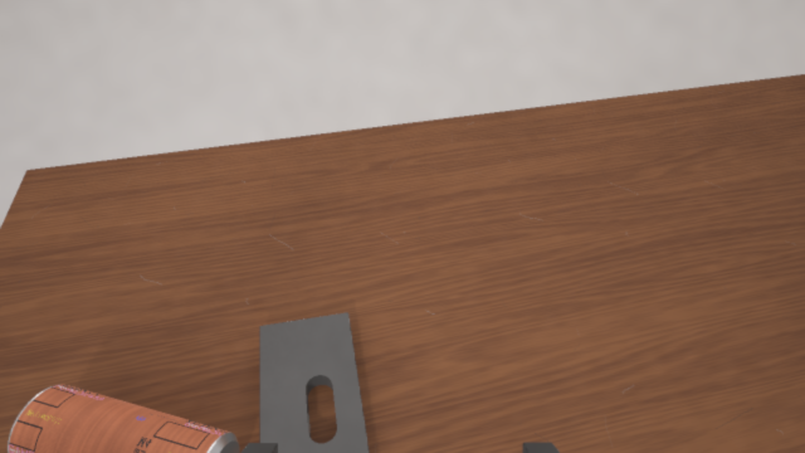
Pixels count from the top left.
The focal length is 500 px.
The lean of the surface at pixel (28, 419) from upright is 76 degrees.
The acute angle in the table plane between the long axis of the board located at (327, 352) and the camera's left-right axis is 79 degrees.
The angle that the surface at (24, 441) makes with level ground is 40 degrees.
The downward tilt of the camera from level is 45 degrees.
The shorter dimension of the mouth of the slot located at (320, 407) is 2.0 centimeters.
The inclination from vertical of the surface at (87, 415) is 78 degrees.
